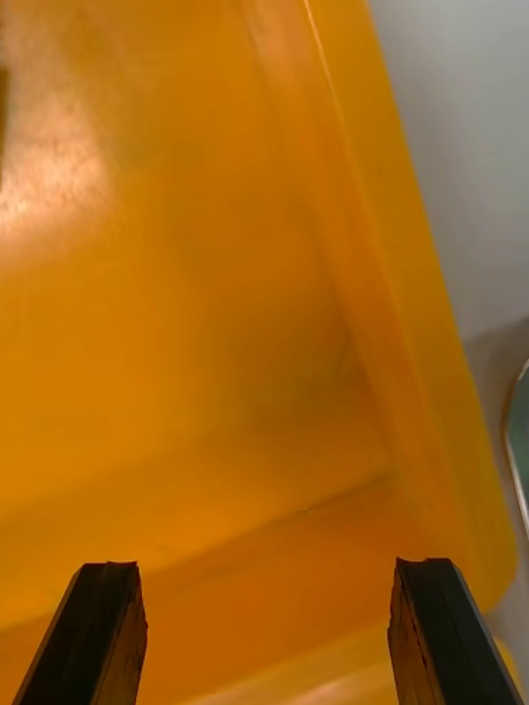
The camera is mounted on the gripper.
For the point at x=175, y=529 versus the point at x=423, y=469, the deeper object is the point at x=175, y=529.
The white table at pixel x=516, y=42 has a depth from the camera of 19.9 cm.
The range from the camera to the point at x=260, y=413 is 23.7 cm.
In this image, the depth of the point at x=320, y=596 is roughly 21.8 cm.
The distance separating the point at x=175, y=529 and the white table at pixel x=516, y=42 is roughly 24.0 cm.
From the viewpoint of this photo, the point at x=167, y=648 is 22.3 cm away.
